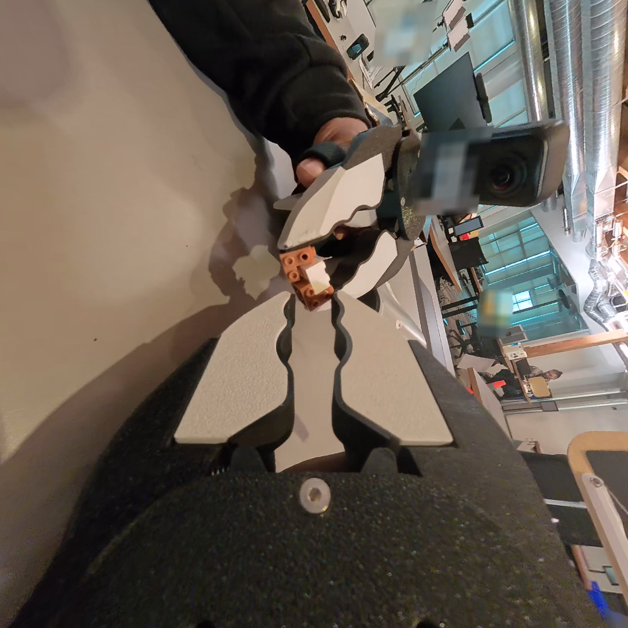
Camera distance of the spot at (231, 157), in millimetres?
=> It's 227 mm away.
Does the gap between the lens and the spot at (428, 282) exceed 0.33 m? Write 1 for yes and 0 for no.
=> 1
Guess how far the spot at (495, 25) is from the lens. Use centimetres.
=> It's roughly 437.8 cm from the lens.
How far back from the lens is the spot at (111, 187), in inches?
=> About 5.5 in.
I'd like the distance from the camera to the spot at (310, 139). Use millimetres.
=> It's about 241 mm away.
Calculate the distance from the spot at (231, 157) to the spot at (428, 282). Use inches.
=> 25.0 in
